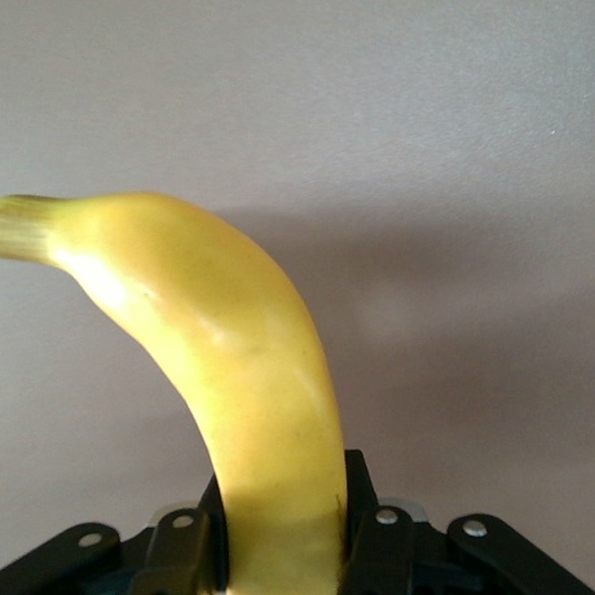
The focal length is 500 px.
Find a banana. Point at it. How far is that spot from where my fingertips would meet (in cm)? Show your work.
Where the fingertips would meet: at (294, 479), depth: about 16.4 cm
Banana: at (176, 277), depth: about 11.3 cm
Ahead = object depth - fingertip depth = 11.3 - 16.4 = -5.1 cm
Right of the fingertips: about -2.3 cm
Down from the fingertips: about -6.5 cm
Distance = sqrt(ahead^2 + right^2 + down^2) = sqrt((-5.1)^2 + (-2.3)^2 + (-6.5)^2) = 8.6 cm
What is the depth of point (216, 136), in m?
0.184
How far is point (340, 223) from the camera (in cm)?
18.4
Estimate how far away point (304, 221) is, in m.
0.186
